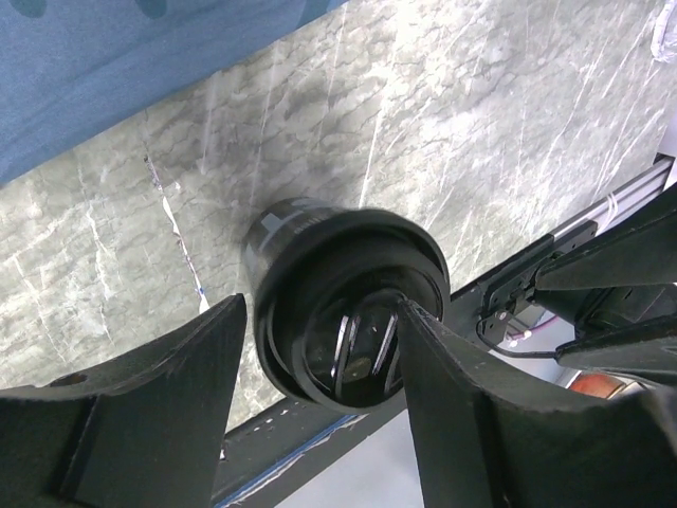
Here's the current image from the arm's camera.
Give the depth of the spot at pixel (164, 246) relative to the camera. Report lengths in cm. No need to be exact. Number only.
21
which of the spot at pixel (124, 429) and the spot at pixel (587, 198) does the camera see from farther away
spot at pixel (587, 198)
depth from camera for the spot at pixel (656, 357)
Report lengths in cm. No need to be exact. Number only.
15
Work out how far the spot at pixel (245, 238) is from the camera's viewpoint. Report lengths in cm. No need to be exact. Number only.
24
